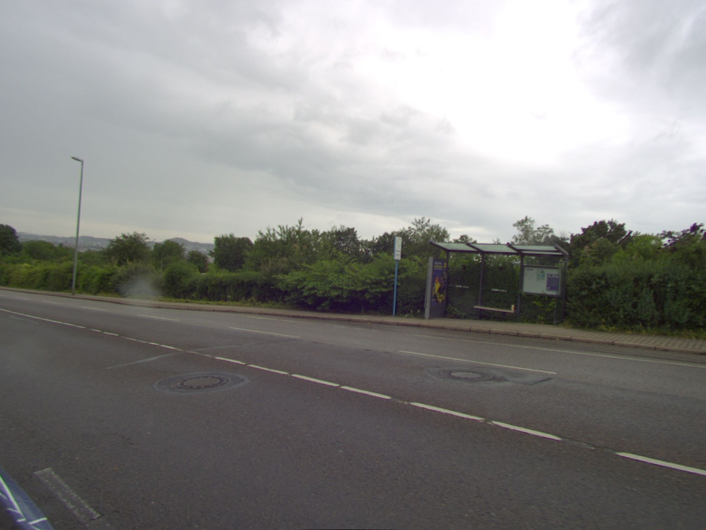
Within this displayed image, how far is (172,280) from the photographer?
27.3 meters

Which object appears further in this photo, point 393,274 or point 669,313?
point 393,274

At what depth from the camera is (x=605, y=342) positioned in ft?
39.2

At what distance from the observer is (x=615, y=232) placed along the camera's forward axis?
2626 inches

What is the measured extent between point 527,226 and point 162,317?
71.5 metres

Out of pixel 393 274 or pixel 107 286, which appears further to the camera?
pixel 107 286

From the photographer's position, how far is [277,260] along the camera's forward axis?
906 inches

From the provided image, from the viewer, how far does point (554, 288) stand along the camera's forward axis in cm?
1550

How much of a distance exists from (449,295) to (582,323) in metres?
5.20

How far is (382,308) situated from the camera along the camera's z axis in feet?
61.9

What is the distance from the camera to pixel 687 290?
1313 centimetres

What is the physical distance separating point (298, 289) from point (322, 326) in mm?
8159

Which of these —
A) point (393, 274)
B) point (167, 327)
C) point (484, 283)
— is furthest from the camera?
point (393, 274)

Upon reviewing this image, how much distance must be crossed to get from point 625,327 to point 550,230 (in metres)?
64.7

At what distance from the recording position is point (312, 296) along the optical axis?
1964 centimetres

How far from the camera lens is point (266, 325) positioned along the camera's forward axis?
1186 centimetres

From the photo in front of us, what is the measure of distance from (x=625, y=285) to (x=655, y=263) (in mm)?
1225

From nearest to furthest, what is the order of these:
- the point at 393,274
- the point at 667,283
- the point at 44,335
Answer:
the point at 44,335, the point at 667,283, the point at 393,274

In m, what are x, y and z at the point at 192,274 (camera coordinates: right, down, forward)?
(-9.64, 0.53, 26.36)

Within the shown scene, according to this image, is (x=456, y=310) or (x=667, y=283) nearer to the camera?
(x=667, y=283)

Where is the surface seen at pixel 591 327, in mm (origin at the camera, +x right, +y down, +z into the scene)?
(7589, 1938, 14052)

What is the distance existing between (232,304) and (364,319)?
804 cm

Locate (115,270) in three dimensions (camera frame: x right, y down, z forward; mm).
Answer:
(-17864, 398, 32984)
